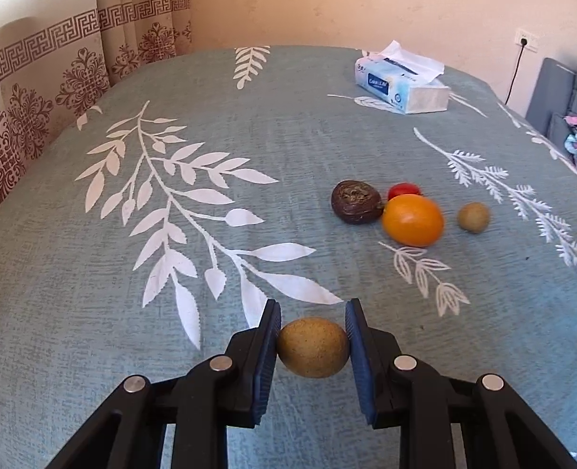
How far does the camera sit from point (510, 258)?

Approximately 19.3cm

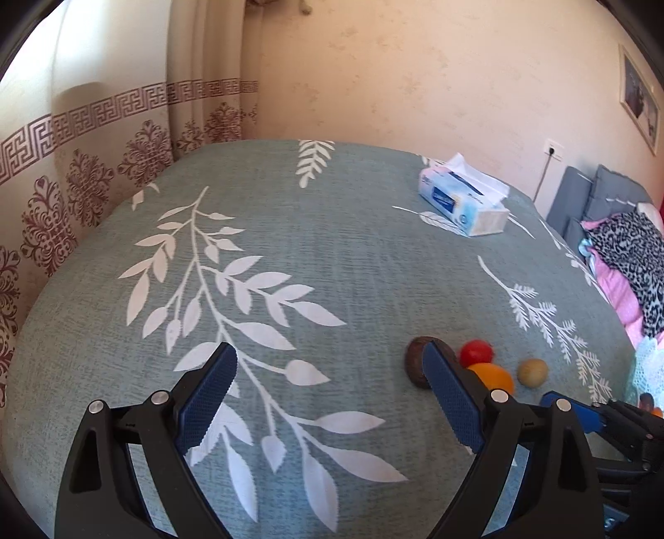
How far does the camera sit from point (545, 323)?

Approximately 20.6cm

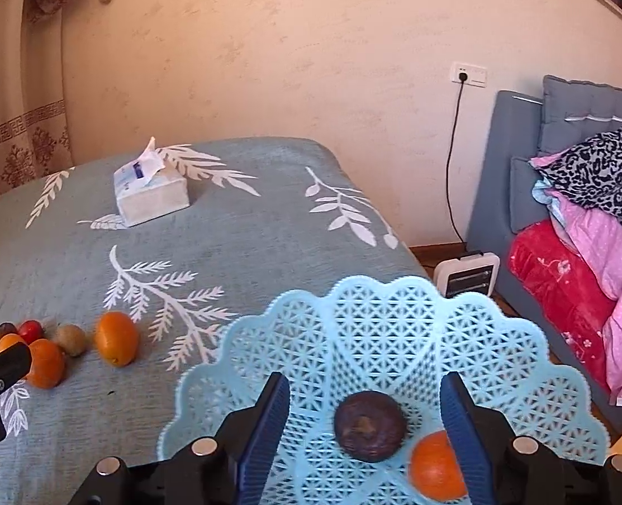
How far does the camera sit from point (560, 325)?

Approximately 99.9cm

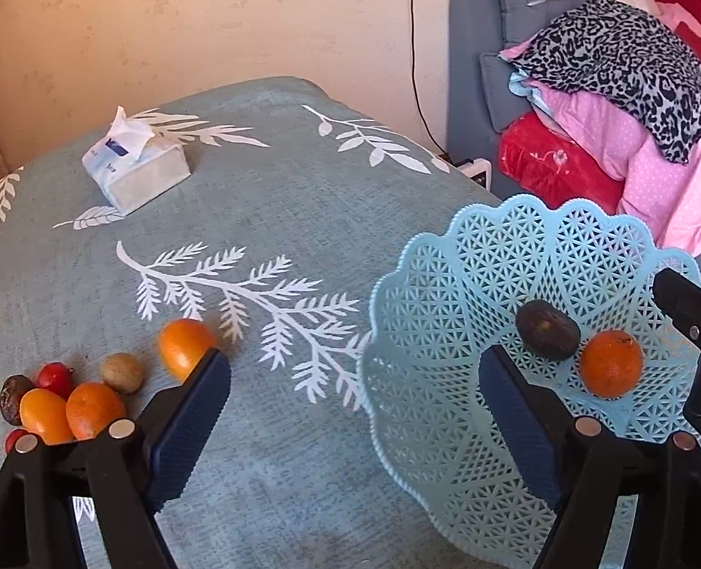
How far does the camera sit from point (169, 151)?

Approximately 33.6cm

